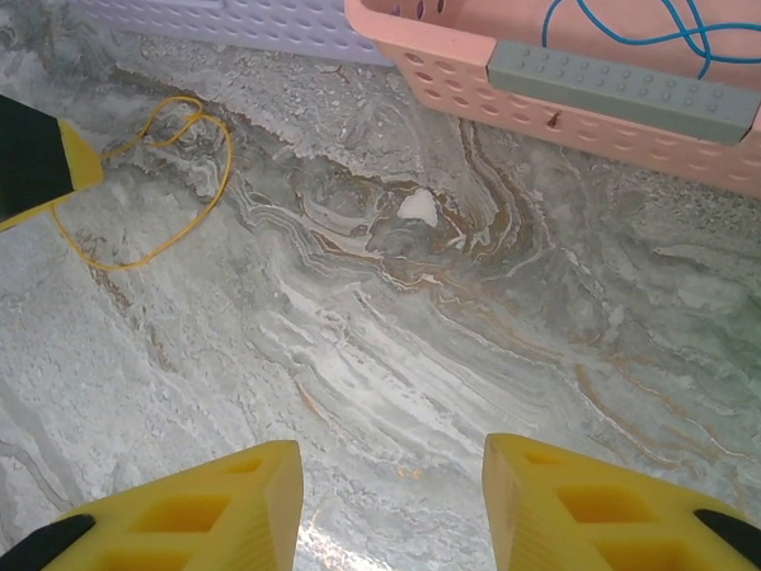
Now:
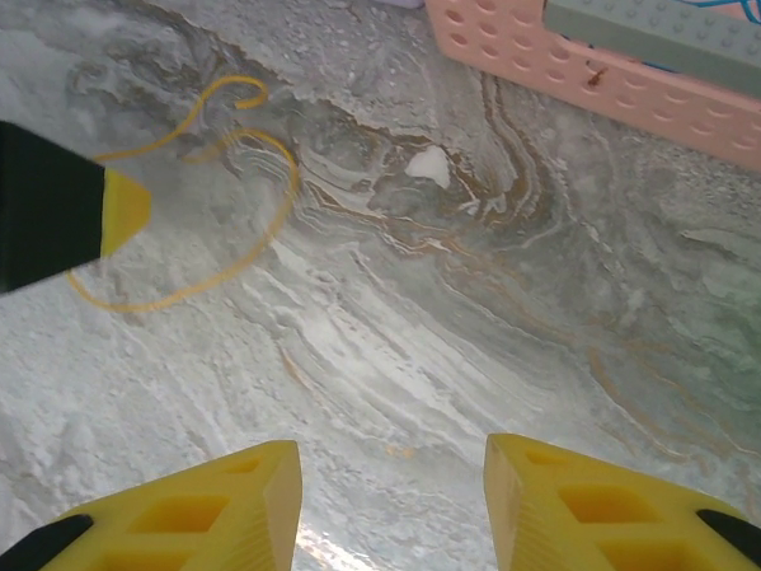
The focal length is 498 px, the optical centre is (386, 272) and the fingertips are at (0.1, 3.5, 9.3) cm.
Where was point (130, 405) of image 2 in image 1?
[169, 443]
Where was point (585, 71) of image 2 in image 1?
[544, 114]
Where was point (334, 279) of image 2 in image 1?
[341, 317]
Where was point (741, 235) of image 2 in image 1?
[711, 248]
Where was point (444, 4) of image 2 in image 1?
[412, 68]
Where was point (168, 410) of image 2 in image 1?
[203, 446]
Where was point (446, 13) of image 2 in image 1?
[416, 74]
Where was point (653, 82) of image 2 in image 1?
[601, 120]
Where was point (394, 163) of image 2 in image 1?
[387, 207]
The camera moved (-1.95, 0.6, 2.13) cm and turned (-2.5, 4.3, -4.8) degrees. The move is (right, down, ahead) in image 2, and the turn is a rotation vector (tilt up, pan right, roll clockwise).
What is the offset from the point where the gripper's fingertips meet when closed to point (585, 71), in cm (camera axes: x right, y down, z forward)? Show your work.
Same point in image 1: (544, 114)
Lens distortion: small
Corrected for the turn = (544, 114) rotated by (2.5, -4.3, 4.8) degrees = (519, 106)
Parallax in x = 519 - 585 = -66 px
Pixels from centre = 519 - 386 = 133 px
Depth = (focal length × move right - pixels from centre × move ahead) / parallax = (498 × (-1.95) - 133 × 2.13) / (-66) = (-971.1 - 283.29) / (-66) = -1254.39 / (-66) = 19.0 cm
Right of the camera = (x - centre x) × depth / focal length = (585 - 386) × 19.0 / 498 = 7.6 cm
Down from the camera = (y - centre y) × depth / focal length = (71 - 272) × 19.0 / 498 = -7.7 cm
From the fingertips = (right, down, depth) - fingertips = (7.6, -7.7, 19.0) - (0.1, 3.5, 9.3) = (7.5, -11.2, 9.7) cm
Between the fingers? no
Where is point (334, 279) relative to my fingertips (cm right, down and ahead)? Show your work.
Same point in image 1: (341, 317)
Lens distortion: small
Corrected for the turn = (341, 317) rotated by (2.5, -4.3, 4.8) degrees = (300, 290)
Parallax in x = 300 - 334 = -34 px
Pixels from centre = 300 - 386 = -86 px
Depth = (focal length × move right - pixels from centre × move ahead) / parallax = (498 × (-1.95) - (-86) × 2.13) / (-34) = (-971.1 - (-183.18)) / (-34) = -787.92 / (-34) = 23.2 cm
Right of the camera = (x - centre x) × depth / focal length = (334 - 386) × 23.2 / 498 = -2.4 cm
Down from the camera = (y - centre y) × depth / focal length = (279 - 272) × 23.2 / 498 = 0.3 cm
From the fingertips = (right, down, depth) - fingertips = (-2.4, 0.3, 23.2) - (0.1, 3.5, 9.3) = (-2.5, -3.2, 13.9) cm
Between the fingers? no
